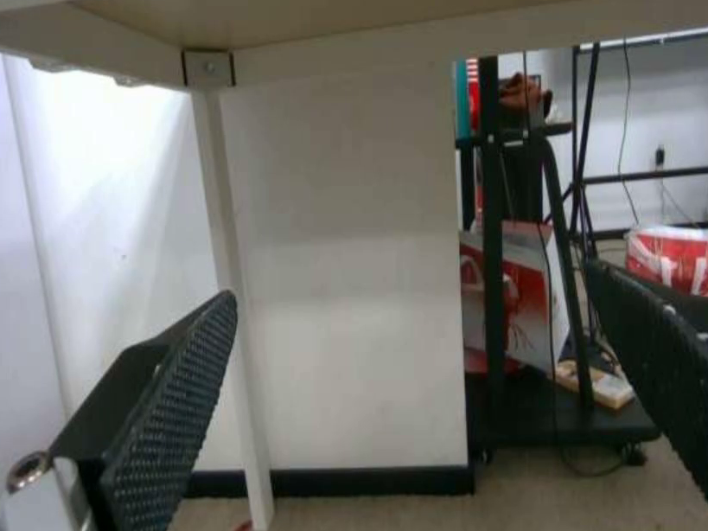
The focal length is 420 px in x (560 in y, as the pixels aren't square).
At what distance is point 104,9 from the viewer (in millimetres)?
471

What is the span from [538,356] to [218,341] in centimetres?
110.8

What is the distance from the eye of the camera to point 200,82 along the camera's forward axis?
2.249 ft

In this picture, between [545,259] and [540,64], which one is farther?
[540,64]

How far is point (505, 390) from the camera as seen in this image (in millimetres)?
1012

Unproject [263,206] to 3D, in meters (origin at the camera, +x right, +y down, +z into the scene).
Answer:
(-0.185, -0.090, 0.877)

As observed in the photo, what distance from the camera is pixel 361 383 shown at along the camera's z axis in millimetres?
919

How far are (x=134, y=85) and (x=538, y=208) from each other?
2.911ft

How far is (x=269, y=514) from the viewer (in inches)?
37.45

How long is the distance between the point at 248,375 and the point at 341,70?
517 mm

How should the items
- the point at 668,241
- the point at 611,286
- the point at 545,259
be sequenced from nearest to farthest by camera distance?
the point at 611,286 → the point at 545,259 → the point at 668,241

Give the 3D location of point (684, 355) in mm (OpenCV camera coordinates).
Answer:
(65, 13, 80)

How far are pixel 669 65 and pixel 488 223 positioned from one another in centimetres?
250.5

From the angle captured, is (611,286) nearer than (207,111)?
Yes

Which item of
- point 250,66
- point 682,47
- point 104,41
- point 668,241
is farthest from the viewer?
point 682,47

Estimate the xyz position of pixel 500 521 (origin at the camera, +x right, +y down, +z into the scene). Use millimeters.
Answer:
(299, 391, 846)

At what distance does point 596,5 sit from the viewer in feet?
2.000

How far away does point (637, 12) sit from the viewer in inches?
23.83

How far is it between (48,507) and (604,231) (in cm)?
323.0

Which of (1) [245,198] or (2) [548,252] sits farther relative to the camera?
(2) [548,252]

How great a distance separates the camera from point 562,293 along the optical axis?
3.249 feet

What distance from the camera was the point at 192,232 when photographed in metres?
0.911

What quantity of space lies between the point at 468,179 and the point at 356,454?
79.0 centimetres
